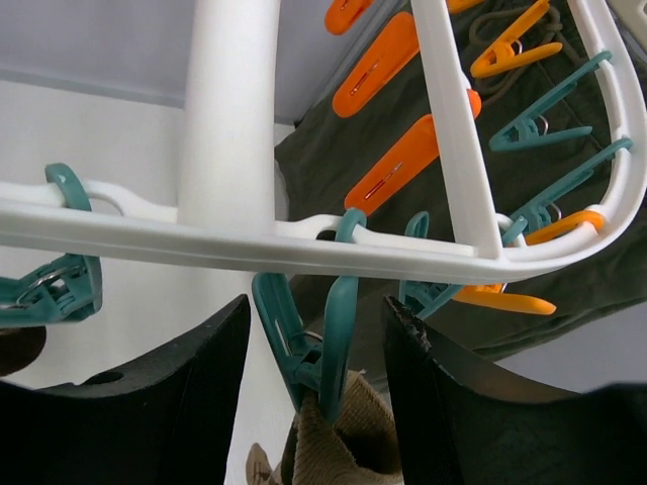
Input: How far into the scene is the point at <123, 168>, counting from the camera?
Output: 564 millimeters
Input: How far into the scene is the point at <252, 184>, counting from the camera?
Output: 97 millimeters
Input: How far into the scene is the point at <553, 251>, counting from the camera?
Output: 136 millimeters
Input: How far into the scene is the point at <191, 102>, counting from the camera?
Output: 102 millimeters
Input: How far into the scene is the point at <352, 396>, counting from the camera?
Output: 148 millimeters
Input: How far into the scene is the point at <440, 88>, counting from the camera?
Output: 147 millimeters
